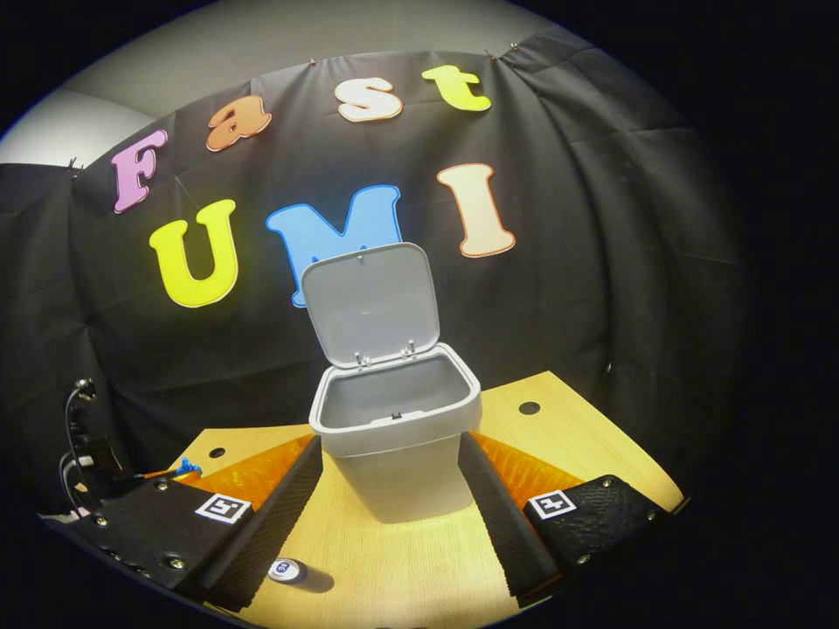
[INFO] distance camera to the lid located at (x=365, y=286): 40.7 cm
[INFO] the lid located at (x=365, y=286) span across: 19.1 cm
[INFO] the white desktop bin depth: 46.6 cm
